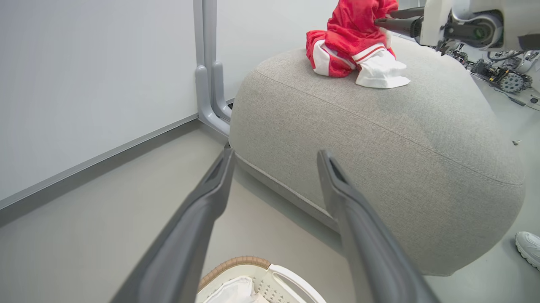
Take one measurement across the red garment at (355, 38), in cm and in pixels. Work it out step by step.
True size: about 15.0 cm
Opposite edges: (307, 38), (386, 38)
Size in pixels = 386 - 307 = 79 px
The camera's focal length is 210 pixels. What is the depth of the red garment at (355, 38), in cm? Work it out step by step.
Distance from the camera = focal length * true size / size in pixels = 210 * 15.0 / 79 = 39.9 cm
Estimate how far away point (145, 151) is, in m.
0.665
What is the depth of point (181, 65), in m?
0.596
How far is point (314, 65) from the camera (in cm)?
40.9
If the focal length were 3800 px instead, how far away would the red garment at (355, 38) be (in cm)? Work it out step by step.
Distance from the camera = focal length * true size / size in pixels = 3800 * 15.0 / 79 = 721.5 cm
